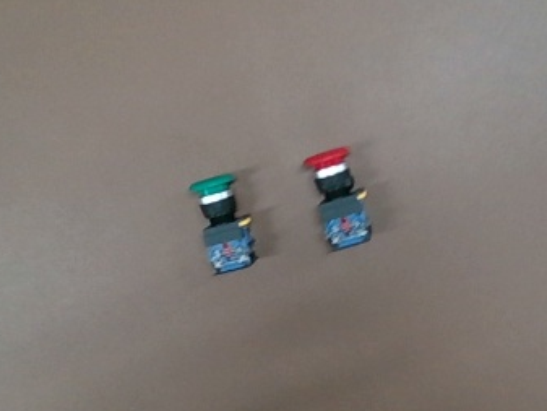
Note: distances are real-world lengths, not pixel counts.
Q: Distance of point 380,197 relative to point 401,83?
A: 0.093 meters
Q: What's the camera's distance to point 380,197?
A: 0.520 meters
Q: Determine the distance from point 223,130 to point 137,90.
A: 0.082 meters
